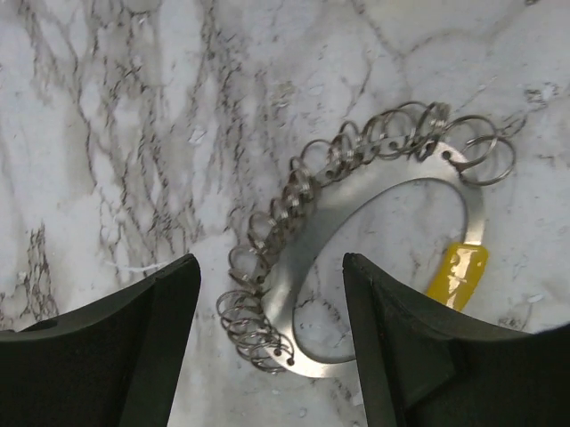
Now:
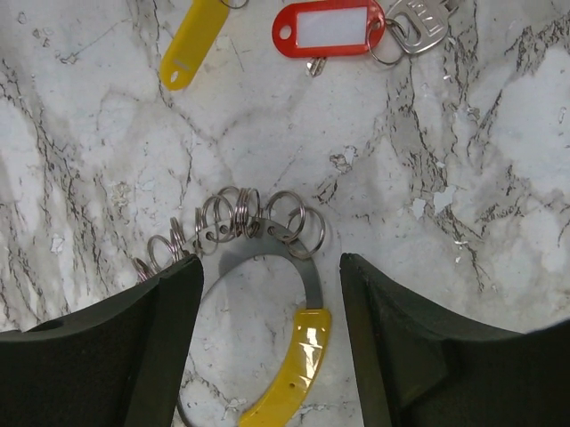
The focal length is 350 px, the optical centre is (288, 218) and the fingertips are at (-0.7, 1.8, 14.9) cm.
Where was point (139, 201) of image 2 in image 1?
[301, 105]
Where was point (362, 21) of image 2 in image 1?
out of view
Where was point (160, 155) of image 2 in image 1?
[337, 61]
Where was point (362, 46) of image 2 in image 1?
out of view
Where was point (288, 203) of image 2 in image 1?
[467, 131]
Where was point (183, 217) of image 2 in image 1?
[344, 129]
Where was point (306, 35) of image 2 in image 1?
out of view
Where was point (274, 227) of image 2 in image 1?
[449, 152]
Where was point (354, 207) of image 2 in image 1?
[539, 147]
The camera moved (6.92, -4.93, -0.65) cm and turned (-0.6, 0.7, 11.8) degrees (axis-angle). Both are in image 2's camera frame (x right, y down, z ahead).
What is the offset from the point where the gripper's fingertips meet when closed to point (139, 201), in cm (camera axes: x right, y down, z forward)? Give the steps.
Same point in image 1: (301, 105)
Lens distortion: small
Without the rotation = (301, 105) rotated by (0.6, -0.7, -11.8) degrees = (273, 101)
Disparity in x = 273 - 139 = 134 px
Pixels from centre = 273 - 288 = -15 px
Depth = (focal length × move right - pixels from centre × move ahead) / disparity = (350 × 6.92 - (-15) × (-0.65)) / 134 = (2422 - 9.75) / 134 = 2412.25 / 134 = 18.0 cm
Right of the camera = (x - centre x) × depth / focal length = (139 - 288) × 18.0 / 350 = -7.7 cm
Down from the camera = (y - centre y) × depth / focal length = (201 - 218) × 18.0 / 350 = -0.9 cm
Offset = (right, down, depth) - fingertips = (-7.7, -0.9, 18.0) - (-0.7, 1.8, 14.9) = (-7.0, -2.7, 3.1) cm
Is that point where the fingertips would close? no
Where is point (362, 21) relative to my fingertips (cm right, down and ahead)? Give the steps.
Same point in image 1: out of view, so can't triangulate
Estimated depth ≈ 14.3 cm
Right of the camera = (x - centre x) × depth / focal length = (362 - 288) × 14.3 / 350 = 3.0 cm
Down from the camera = (y - centre y) × depth / focal length = (21 - 218) × 14.3 / 350 = -8.0 cm
Offset = (right, down, depth) - fingertips = (3.0, -8.0, 14.3) - (-0.7, 1.8, 14.9) = (3.7, -9.8, -0.6) cm
Is that point where the fingertips would close? no
